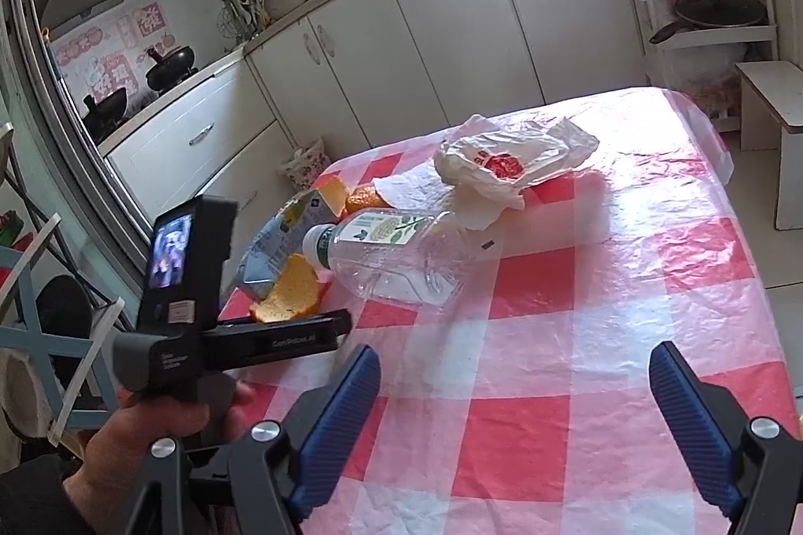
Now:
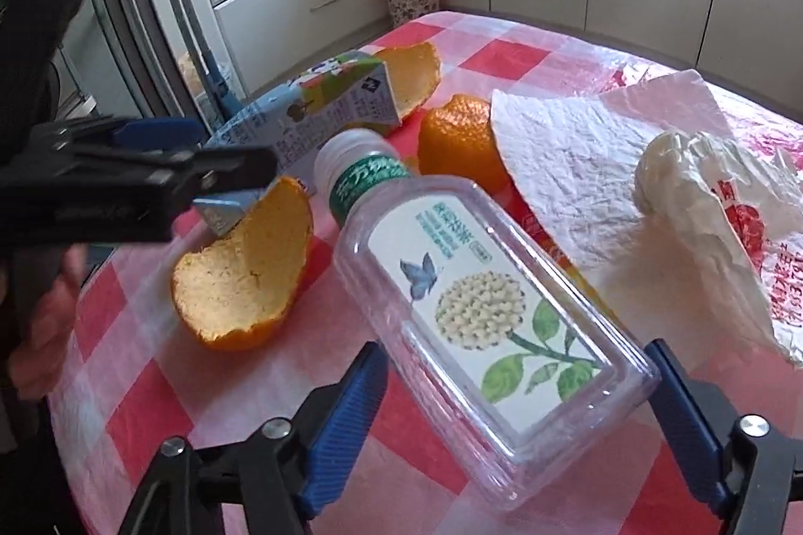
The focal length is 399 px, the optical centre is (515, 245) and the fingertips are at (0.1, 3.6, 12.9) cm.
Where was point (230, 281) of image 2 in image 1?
[277, 316]
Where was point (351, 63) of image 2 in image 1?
[301, 195]
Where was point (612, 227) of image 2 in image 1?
[442, 198]
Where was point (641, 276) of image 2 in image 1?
[460, 205]
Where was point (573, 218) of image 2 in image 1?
[426, 206]
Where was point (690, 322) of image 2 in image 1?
[485, 207]
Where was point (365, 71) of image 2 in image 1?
[309, 196]
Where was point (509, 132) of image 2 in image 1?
[387, 191]
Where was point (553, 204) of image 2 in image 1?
[416, 207]
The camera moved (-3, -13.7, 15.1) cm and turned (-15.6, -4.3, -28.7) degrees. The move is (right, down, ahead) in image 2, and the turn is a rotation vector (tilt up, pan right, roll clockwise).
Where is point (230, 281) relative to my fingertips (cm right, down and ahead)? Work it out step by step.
In image 1: (277, 316)
Lens distortion: too large to triangulate
Depth ≈ 14.9 cm
Right of the camera ≈ -13.1 cm
Down from the camera ≈ 1.6 cm
Offset = (right, down, depth) - fingertips = (-13.1, 1.6, 14.9) - (0.1, 3.6, 12.9) = (-13.2, -2.0, 2.0) cm
Would the fingertips close on that exact spot? no
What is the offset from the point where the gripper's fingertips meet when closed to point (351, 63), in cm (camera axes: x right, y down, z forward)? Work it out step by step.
In image 1: (301, 195)
Lens distortion: too large to triangulate
Depth ≈ 17.8 cm
Right of the camera ≈ -8.5 cm
Down from the camera ≈ -9.4 cm
Offset = (right, down, depth) - fingertips = (-8.5, -9.4, 17.8) - (0.1, 3.6, 12.9) = (-8.6, -13.0, 4.9) cm
Would the fingertips close on that exact spot? no
